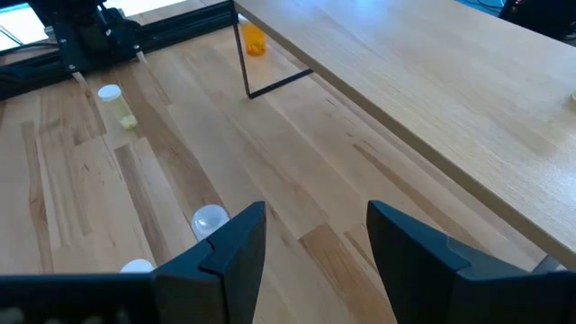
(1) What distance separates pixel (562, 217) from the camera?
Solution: Close to 153 millimeters.
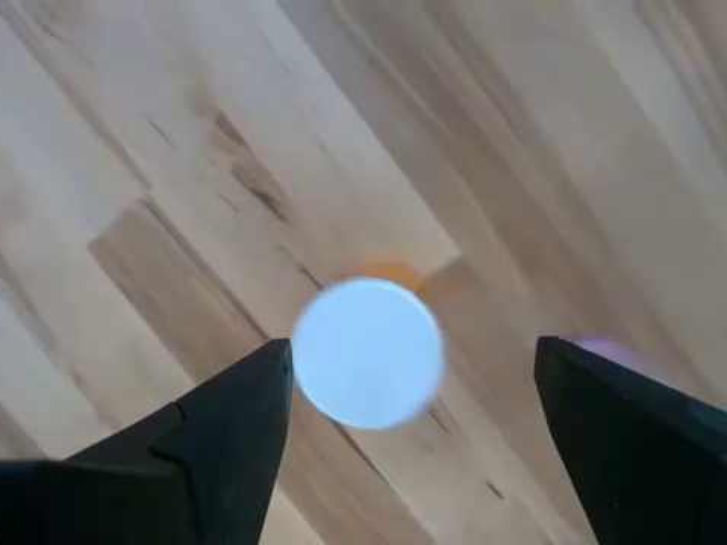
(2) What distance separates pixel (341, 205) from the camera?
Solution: Close to 208 millimeters.
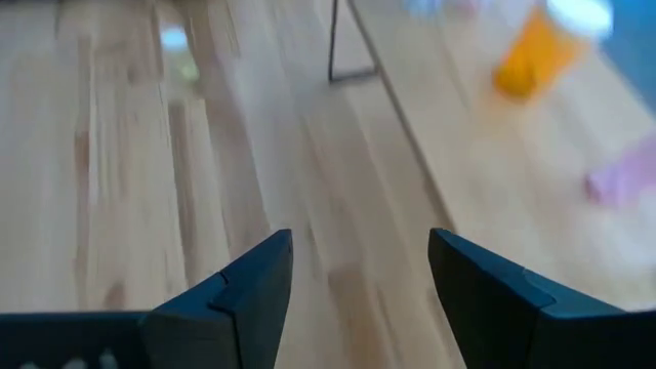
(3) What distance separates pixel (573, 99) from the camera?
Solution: Close to 257 millimeters.
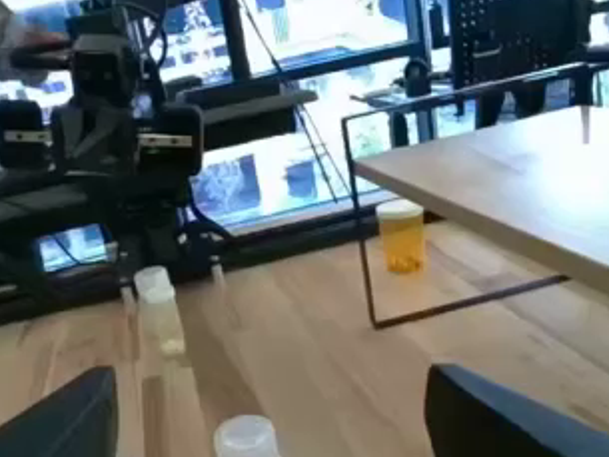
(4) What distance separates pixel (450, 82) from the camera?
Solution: Close to 2600 millimeters.
